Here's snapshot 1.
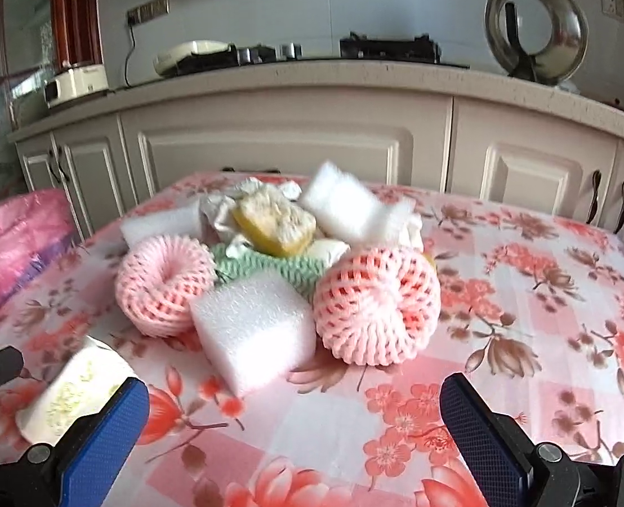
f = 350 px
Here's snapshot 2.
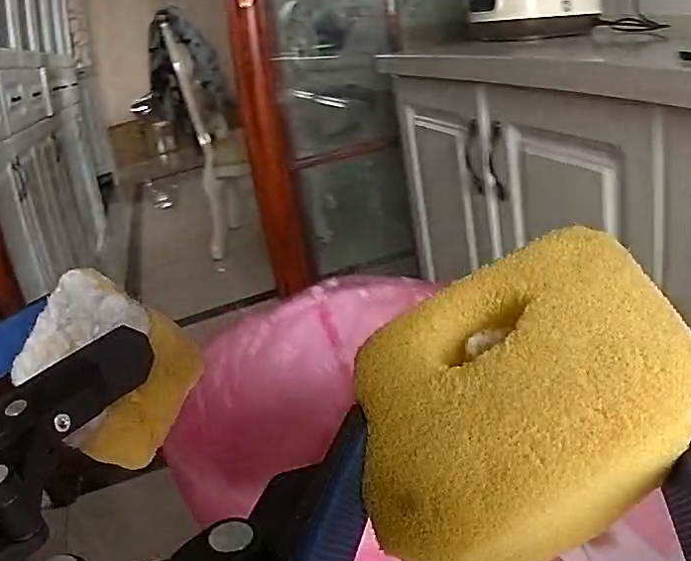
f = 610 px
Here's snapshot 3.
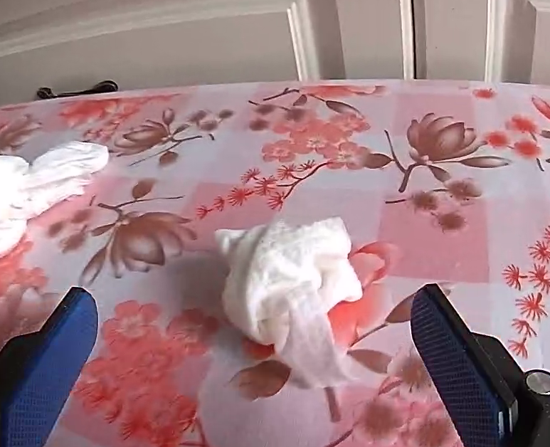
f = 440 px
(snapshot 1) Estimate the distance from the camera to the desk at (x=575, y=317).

About 26 cm.

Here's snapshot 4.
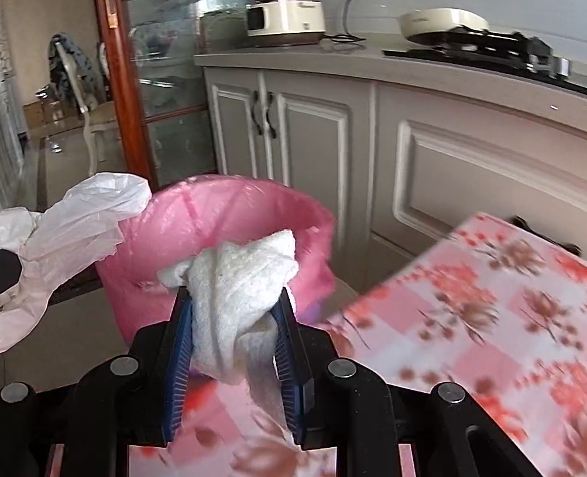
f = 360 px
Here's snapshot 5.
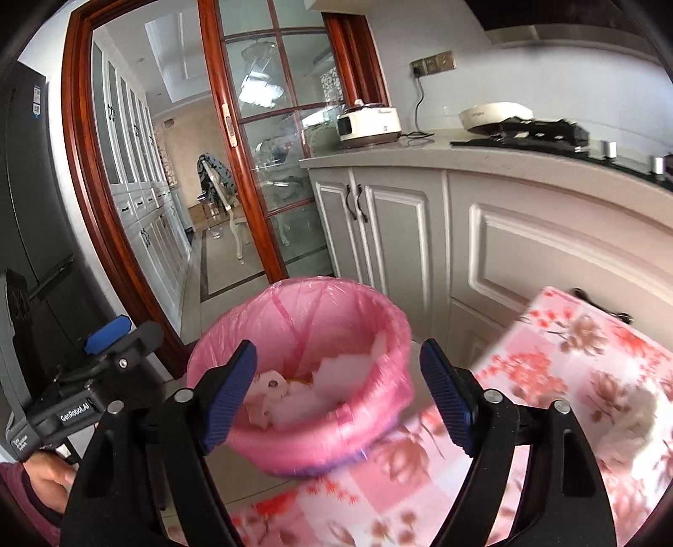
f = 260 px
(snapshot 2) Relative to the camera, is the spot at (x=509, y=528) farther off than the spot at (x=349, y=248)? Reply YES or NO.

NO

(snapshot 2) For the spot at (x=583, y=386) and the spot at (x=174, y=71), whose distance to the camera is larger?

The spot at (x=174, y=71) is further.

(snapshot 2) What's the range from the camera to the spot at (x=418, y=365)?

It's roughly 11 cm from the lens.

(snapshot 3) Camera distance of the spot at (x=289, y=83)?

Maybe 35 cm.

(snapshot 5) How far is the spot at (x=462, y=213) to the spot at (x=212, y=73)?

It comes to 119 cm.

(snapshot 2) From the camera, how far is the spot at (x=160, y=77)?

I'd estimate 253 cm.

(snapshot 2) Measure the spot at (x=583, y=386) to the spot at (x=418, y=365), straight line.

The distance is about 3 cm.

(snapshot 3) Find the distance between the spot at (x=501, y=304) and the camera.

The spot at (x=501, y=304) sits about 17 cm away.

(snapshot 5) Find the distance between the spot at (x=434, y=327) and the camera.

About 74 cm from the camera.

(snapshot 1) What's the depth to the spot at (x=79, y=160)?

86 cm.

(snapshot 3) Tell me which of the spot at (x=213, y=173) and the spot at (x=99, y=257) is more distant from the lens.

It's the spot at (x=213, y=173).

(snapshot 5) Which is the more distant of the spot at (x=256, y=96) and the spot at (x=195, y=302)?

That would be the spot at (x=195, y=302).

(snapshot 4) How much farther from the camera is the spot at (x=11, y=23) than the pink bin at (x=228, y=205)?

274 cm behind.

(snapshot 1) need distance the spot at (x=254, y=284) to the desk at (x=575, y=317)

approx 30 cm

